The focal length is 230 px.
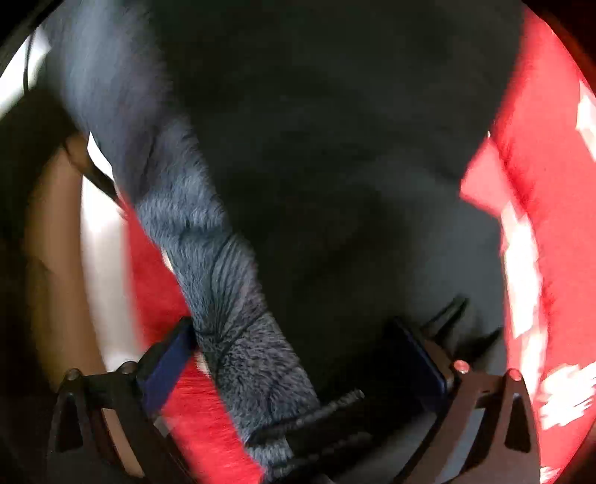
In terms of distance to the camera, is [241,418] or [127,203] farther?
[127,203]

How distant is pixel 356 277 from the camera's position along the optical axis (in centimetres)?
10.0

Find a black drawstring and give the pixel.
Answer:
(309,413)

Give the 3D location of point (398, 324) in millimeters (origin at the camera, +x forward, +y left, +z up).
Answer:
(92, -48, -32)

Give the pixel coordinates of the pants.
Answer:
(335, 167)

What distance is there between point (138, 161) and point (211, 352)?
0.108 meters

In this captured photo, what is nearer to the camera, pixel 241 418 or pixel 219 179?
pixel 241 418

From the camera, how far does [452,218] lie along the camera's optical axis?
10.7 centimetres

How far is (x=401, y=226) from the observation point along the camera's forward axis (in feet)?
0.344

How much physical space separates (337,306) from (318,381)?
35 mm

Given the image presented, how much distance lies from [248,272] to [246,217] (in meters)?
0.024

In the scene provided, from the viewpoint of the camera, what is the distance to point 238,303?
9.3 cm

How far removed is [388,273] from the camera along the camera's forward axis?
0.101m

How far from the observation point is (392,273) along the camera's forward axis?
101 mm

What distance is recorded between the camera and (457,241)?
0.105 m

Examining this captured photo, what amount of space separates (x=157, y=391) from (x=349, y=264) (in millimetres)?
97

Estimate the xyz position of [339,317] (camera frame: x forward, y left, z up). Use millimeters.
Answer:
(97, -21, -28)

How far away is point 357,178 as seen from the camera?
10.8 cm
